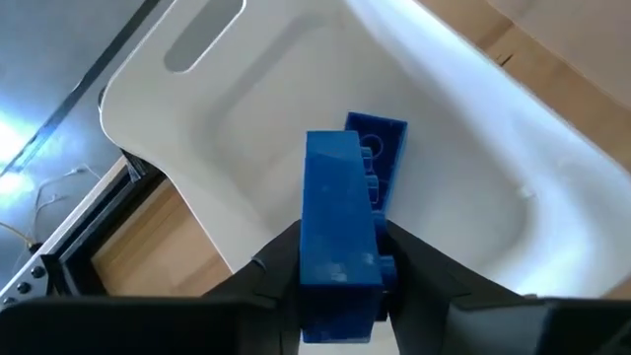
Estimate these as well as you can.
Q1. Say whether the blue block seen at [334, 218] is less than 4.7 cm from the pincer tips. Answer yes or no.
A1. yes

